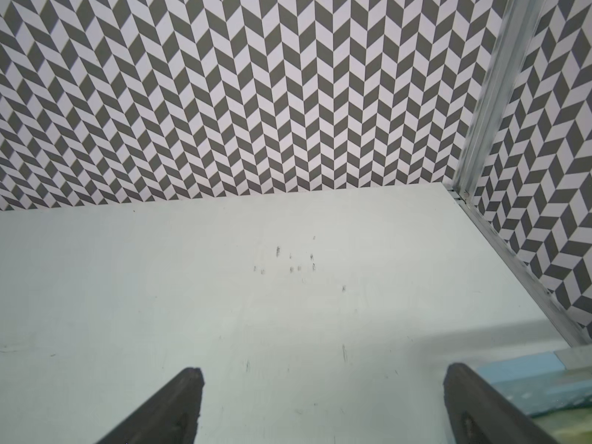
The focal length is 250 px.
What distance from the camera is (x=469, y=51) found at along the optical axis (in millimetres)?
376

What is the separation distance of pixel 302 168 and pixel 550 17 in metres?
0.379

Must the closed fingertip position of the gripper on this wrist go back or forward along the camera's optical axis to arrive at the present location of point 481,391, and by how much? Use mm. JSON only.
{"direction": "back", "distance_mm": 21}

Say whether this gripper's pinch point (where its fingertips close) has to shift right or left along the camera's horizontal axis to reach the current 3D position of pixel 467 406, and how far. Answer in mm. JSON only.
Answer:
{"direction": "right", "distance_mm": 50}

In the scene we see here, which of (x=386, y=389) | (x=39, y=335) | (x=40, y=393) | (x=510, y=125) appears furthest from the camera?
(x=510, y=125)

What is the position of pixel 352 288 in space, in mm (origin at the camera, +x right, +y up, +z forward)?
(73, -79, 308)

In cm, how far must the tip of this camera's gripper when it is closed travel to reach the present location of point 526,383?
15.7

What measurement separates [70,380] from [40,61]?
0.414 metres

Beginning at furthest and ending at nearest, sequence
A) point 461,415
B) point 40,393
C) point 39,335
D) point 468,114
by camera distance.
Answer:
point 468,114, point 39,335, point 40,393, point 461,415

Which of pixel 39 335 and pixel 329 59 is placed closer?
pixel 39 335

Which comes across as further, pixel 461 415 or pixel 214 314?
pixel 214 314

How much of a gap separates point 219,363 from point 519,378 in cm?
24.5

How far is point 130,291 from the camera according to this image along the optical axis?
0.336 meters

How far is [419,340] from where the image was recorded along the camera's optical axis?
24.8 cm

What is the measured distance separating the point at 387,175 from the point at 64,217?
0.635 metres

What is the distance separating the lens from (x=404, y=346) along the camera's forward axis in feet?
0.806

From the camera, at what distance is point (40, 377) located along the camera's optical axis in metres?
0.260

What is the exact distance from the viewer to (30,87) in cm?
41.3

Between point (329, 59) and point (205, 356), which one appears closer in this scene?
point (205, 356)

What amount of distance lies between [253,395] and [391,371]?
0.431ft

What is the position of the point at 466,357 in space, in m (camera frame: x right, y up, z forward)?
(0.169, -0.125, 0.231)

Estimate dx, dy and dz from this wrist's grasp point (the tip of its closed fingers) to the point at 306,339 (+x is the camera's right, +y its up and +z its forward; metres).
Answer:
(0.006, -0.064, 0.169)

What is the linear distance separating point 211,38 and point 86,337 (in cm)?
39.7

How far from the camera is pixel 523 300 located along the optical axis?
0.885 feet

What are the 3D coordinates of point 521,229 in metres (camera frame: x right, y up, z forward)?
(0.348, -0.011, 0.363)

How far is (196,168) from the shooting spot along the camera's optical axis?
1.584 feet

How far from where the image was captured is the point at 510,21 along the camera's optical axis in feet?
1.139
